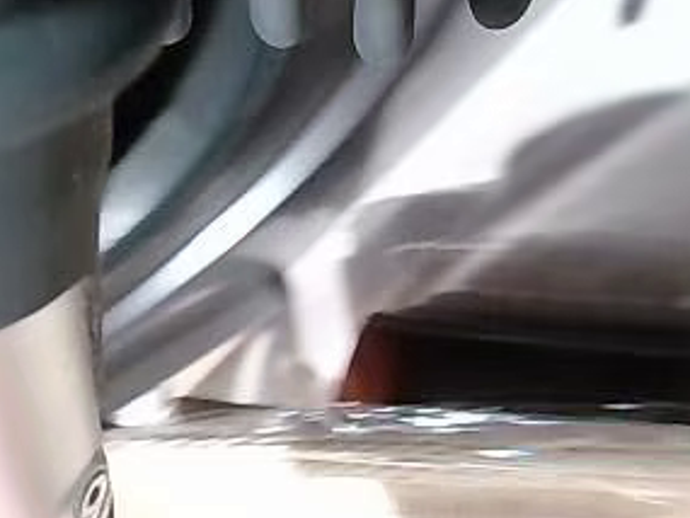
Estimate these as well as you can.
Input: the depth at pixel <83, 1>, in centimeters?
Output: 5.9
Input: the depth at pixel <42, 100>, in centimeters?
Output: 5.9
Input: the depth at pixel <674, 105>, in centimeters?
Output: 56.7
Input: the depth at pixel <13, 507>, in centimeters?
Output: 8.0
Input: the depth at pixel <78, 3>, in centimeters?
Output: 5.9
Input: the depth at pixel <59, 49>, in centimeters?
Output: 5.8
